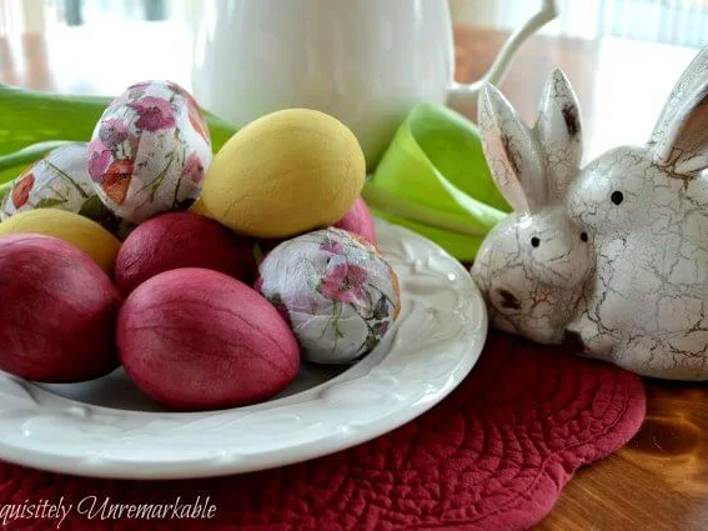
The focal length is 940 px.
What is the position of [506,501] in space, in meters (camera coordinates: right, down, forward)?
(0.05, 0.09, 0.34)

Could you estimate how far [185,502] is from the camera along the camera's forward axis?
0.34 meters

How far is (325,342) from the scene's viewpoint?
0.39 metres

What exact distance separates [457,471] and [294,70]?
1.08ft

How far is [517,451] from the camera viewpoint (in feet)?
1.22

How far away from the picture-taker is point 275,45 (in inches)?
23.6

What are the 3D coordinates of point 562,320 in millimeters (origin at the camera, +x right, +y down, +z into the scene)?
(100, 26, 449)

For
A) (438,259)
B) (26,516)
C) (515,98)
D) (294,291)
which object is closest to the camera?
(26,516)

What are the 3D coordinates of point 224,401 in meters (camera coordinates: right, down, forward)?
(-0.05, 0.05, 0.36)

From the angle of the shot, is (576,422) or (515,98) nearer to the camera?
(576,422)

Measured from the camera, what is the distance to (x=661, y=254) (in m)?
0.41

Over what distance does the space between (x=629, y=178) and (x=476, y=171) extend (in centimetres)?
20

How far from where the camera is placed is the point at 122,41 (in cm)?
101

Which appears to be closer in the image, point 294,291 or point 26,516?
point 26,516

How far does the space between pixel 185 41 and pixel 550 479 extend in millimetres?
776

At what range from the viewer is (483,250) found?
0.48m

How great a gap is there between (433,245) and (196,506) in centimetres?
23

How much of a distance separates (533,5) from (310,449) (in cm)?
197

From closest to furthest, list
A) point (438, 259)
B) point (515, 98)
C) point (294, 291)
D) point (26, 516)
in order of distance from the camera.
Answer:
point (26, 516) < point (294, 291) < point (438, 259) < point (515, 98)

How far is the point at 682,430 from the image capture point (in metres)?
0.39

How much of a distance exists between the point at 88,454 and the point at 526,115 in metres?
0.58

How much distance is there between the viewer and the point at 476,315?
17.1 inches
